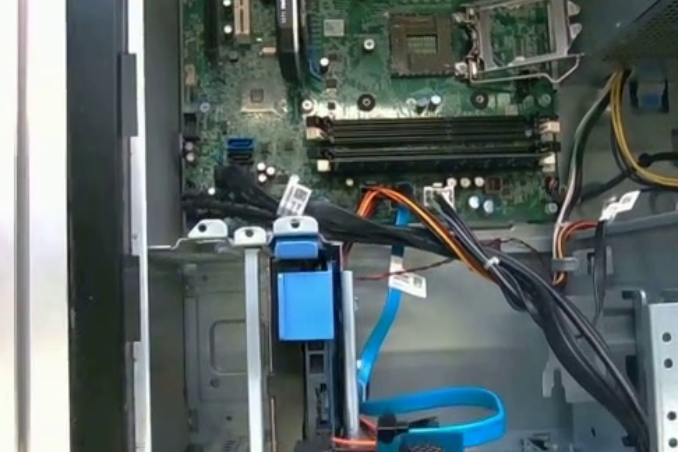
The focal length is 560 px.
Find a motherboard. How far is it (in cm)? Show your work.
Position in the image: (366, 49)
Edge pixels: (183, 67), (574, 67)
Apparent span = 574 - 183 = 391 px
Physical span ≈ 24.8 cm
Distance = focal length * physical span / apparent span = 560 * 24.8 / 391 = 35.5 cm
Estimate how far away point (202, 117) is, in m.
0.36
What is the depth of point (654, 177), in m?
0.32
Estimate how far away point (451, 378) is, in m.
0.37
